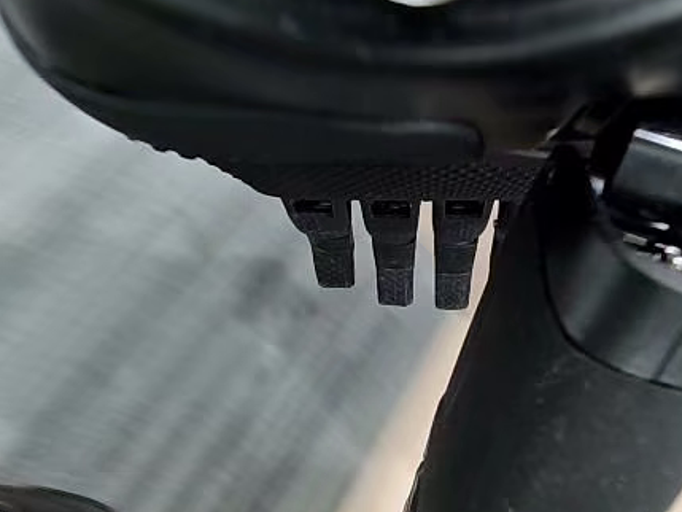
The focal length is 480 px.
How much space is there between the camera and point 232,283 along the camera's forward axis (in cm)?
58.5

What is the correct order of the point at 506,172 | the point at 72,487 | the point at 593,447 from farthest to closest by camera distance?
the point at 72,487 > the point at 506,172 > the point at 593,447

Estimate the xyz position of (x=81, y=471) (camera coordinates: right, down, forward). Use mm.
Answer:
(-249, 213, 515)

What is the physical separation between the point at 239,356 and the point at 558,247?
21.97 inches

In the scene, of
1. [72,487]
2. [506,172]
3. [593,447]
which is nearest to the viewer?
[593,447]

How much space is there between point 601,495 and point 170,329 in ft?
1.826

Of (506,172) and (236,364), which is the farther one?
(236,364)

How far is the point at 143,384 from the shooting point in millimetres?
547

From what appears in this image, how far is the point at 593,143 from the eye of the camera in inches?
2.10

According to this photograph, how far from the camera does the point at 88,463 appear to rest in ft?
1.700

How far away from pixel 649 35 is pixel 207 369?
0.570m

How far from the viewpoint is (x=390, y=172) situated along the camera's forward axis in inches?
3.37

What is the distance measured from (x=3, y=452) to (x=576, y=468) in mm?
578

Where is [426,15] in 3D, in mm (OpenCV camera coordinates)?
(8, -22, 46)

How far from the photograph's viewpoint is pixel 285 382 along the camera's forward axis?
0.583 metres

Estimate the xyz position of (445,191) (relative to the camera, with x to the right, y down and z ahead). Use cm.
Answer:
(1.9, -1.2, 8.7)

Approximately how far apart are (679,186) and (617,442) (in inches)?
1.11

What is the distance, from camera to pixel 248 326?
58.2 centimetres

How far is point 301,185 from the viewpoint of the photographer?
9.4 centimetres

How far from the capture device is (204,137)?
66mm

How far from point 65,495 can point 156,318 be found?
183 millimetres

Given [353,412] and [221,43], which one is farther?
[353,412]

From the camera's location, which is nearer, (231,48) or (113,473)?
(231,48)
